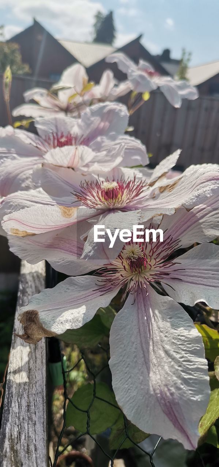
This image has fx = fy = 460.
(1) How far does the white petal at [158, 367] extend at its longest?
a) 0.8 inches
b) 0.4 inches
c) 3.0 inches
d) 1.5 inches
Solution: c)
(2) Measure the flower center at [140, 264] for me, longest side.
a) 1.0 inches
b) 0.5 inches
c) 1.9 inches
d) 3.6 inches
Solution: c)
(3) Hey, how wide's the white petal at [158, 367]?
a) 1.7 inches
b) 0.7 inches
c) 1.1 inches
d) 0.4 inches
Solution: a)
(4) How far from the camera would you say the flower center at [140, 264] is?
a) 5.2 inches
b) 10.1 inches
Solution: b)
(5) closest to cam between the white petal at [158, 367] and the white clematis flower at [153, 80]?
a) the white petal
b) the white clematis flower
Solution: a)
